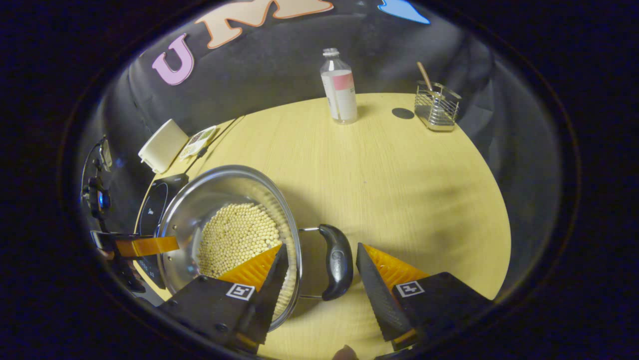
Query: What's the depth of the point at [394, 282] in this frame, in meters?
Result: 0.076
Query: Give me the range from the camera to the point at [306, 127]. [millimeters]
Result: 360
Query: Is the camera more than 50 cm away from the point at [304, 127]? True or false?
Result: false
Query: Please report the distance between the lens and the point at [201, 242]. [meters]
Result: 0.222
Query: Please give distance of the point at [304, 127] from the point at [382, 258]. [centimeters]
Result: 34.9
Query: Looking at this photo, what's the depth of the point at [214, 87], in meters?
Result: 0.372
